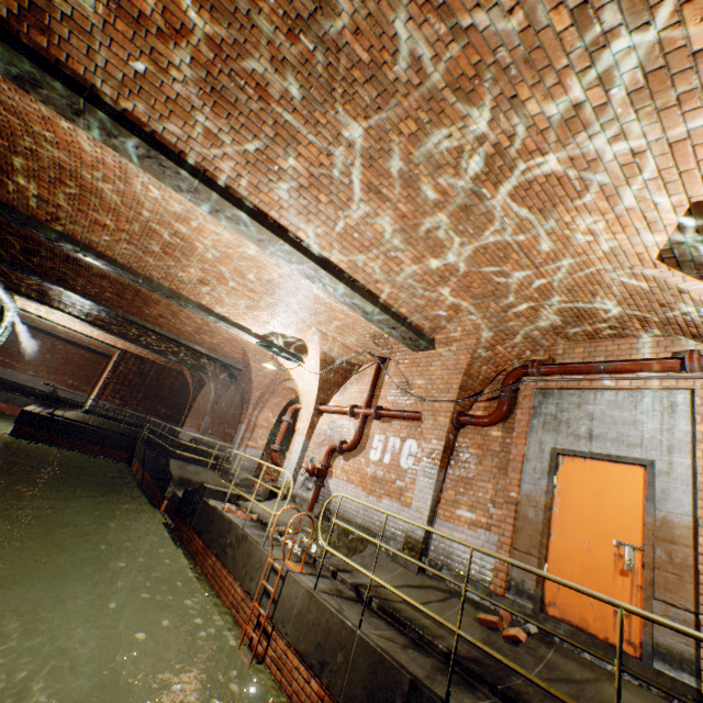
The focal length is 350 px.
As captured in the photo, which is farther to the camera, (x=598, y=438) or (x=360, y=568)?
(x=598, y=438)

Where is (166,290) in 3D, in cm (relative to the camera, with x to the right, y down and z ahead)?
(-451, -149, 857)

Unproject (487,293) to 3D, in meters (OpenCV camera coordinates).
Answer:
(2.08, -0.88, 5.38)

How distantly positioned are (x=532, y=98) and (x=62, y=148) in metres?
6.44

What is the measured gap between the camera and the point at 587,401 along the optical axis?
17.6 ft

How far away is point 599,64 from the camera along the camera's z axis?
2.41m

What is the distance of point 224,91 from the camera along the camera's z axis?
139 inches

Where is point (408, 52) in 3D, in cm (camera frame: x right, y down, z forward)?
(45, -240, 282)

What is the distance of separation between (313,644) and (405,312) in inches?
194

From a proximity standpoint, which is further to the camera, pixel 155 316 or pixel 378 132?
pixel 155 316

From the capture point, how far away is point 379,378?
9.52 m

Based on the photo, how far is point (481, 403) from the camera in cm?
682

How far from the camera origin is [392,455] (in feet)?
26.1

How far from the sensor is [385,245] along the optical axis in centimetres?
495

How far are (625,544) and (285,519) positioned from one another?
679 cm

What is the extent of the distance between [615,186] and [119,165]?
6.17 m

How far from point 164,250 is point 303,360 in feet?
15.8

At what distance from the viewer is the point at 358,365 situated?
10.3 metres

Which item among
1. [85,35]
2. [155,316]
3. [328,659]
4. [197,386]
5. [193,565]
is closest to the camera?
[85,35]

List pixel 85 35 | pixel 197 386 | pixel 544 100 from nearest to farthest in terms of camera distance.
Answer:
pixel 544 100 → pixel 85 35 → pixel 197 386

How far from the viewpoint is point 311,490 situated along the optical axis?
9.61 m

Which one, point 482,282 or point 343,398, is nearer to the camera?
point 482,282

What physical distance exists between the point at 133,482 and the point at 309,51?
17895mm
